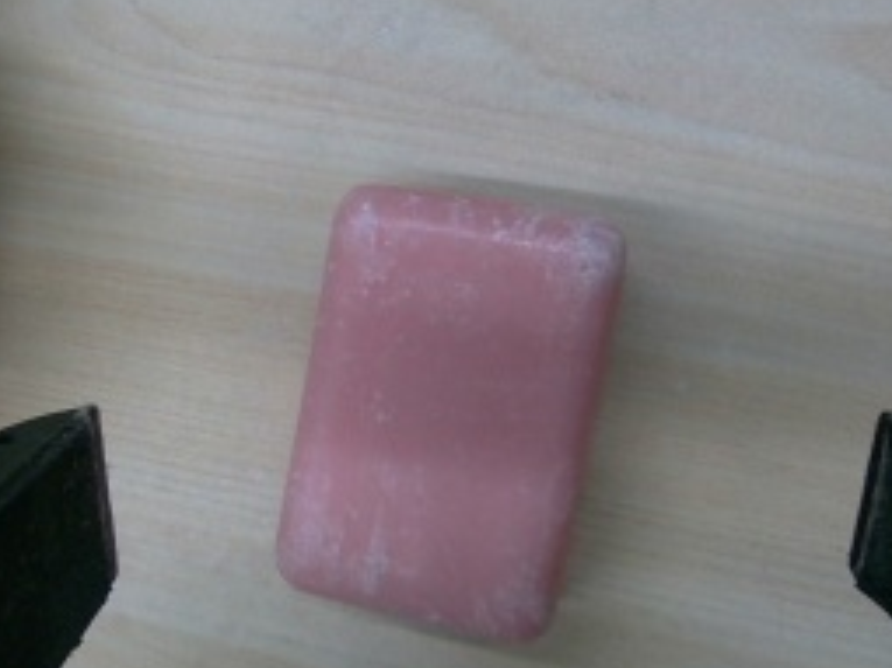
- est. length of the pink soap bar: 7.5 cm
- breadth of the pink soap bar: 4.9 cm
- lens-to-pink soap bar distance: 13.2 cm
